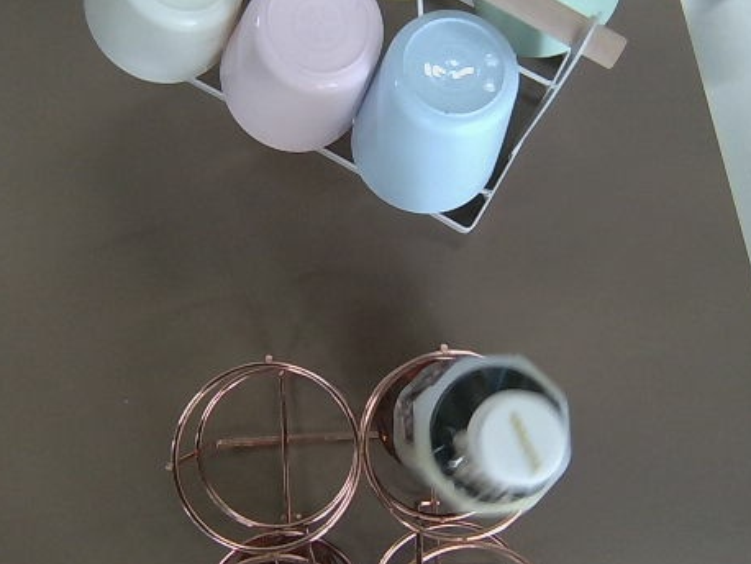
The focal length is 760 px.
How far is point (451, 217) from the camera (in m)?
0.478
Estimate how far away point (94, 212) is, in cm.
48.7
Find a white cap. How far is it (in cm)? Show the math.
Position in the image: (517, 430)
Opposite edges: (468, 441), (568, 441)
Apparent span = 568 - 468 = 100 px
Physical span ~ 4.1 cm
Distance from the camera = focal length * physical span / apparent span = 760 * 4.1 / 100 = 31.2 cm
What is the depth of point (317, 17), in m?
0.322
